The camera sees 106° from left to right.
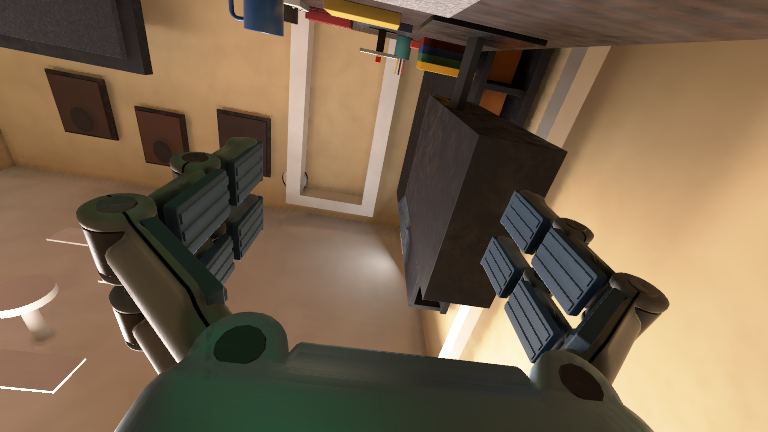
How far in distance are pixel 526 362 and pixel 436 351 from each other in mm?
1036

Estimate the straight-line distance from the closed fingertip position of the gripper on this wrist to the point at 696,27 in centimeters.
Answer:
44.5

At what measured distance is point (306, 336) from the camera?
212.8cm

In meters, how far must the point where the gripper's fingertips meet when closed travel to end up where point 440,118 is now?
0.741

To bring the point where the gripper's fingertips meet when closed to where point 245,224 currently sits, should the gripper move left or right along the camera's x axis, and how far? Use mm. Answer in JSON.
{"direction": "left", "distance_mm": 60}

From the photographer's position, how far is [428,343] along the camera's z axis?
7.205 ft

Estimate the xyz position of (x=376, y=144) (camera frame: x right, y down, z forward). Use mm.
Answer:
(-77, -733, 2994)

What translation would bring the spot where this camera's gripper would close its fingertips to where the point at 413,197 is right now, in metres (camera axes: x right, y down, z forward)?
(0.104, -0.062, 0.884)

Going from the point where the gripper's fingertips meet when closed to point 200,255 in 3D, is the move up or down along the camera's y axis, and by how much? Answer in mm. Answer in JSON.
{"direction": "down", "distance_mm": 18}

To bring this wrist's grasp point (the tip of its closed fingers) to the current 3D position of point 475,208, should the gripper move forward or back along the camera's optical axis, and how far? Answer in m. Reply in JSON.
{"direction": "forward", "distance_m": 0.434}

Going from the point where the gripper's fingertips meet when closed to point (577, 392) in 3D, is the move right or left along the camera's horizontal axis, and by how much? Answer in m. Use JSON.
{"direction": "right", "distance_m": 0.034}

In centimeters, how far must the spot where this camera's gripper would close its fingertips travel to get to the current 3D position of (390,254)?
309.0

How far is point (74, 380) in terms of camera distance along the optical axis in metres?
1.616

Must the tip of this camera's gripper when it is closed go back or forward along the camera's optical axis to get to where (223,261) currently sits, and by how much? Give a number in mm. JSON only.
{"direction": "back", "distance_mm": 37}

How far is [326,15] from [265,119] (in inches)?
93.12

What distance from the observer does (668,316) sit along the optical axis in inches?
24.49

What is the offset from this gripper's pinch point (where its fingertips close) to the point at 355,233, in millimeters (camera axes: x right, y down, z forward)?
(-337, 210, 3294)

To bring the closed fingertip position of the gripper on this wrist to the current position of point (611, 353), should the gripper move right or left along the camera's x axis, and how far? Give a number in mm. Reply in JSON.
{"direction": "right", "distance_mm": 53}

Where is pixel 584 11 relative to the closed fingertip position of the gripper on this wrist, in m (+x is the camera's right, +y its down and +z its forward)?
(0.246, -0.248, 0.210)

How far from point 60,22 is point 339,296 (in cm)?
288.2
